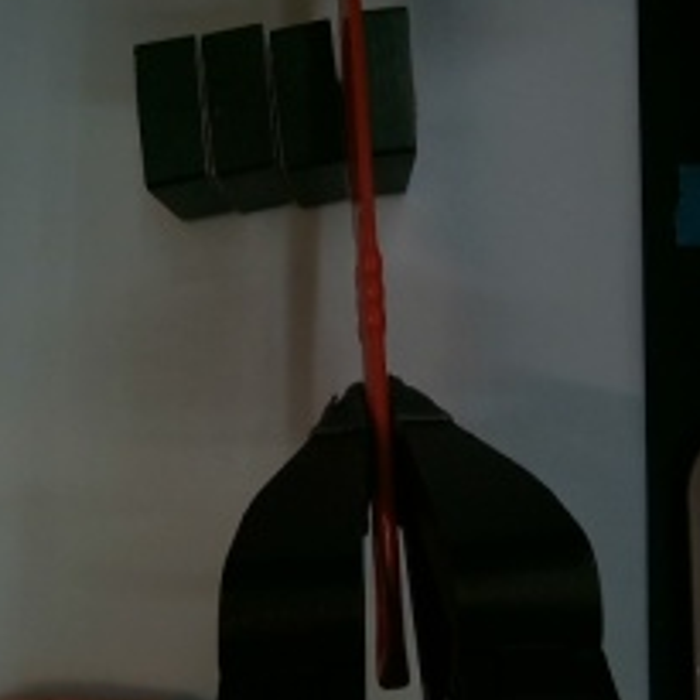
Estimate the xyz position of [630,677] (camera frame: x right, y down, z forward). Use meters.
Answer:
(0.104, 0.092, 0.196)

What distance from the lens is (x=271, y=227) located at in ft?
0.684

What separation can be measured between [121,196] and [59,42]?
55 mm

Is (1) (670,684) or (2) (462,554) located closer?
(2) (462,554)

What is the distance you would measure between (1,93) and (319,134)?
14.2 cm

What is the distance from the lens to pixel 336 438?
0.105 meters

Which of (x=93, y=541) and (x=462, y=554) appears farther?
(x=93, y=541)

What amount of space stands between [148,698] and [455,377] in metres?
0.148

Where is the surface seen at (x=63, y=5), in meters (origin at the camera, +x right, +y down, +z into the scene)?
(-0.116, -0.105, 0.216)

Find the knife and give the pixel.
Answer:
[363, 220]

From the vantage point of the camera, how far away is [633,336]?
201mm

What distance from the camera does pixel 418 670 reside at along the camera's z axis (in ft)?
0.657

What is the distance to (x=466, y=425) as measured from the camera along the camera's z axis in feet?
0.667

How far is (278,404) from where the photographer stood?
0.206 metres

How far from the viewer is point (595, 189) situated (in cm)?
20.4

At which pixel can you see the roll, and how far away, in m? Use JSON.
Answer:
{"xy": [257, 110], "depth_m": 0.166}

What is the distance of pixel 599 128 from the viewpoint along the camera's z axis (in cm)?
20.5

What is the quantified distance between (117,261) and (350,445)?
147mm
